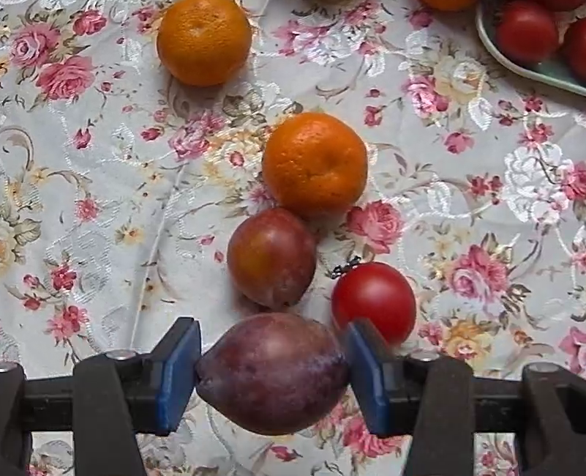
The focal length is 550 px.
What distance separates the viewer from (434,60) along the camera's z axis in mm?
262

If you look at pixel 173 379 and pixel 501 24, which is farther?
pixel 501 24

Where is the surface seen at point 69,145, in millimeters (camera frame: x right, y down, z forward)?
(-104, -42, 238)

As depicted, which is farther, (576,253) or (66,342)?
(576,253)

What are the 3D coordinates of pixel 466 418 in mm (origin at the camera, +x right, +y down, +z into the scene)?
(27, 29, 80)

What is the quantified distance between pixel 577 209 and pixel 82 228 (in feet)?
0.785

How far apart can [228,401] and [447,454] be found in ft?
0.195

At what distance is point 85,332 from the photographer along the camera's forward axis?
0.221m

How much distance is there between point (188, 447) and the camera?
216 mm

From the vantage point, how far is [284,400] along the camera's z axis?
0.116 metres

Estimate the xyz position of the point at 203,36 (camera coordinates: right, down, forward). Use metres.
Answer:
(-0.038, -0.085, 0.219)

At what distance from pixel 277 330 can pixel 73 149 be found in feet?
0.536

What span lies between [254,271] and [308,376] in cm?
9.2

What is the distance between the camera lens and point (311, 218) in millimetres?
240

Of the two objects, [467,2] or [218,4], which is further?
[467,2]

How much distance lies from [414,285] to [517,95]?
4.61 inches

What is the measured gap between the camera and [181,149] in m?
0.240

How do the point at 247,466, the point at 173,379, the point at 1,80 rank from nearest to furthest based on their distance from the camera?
the point at 173,379
the point at 247,466
the point at 1,80

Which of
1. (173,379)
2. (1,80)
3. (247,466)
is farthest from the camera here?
(1,80)

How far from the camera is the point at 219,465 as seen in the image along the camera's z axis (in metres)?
0.215

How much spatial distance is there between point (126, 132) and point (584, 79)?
0.245 metres

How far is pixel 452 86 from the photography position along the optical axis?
25.9 centimetres

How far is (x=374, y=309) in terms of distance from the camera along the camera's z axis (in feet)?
0.682
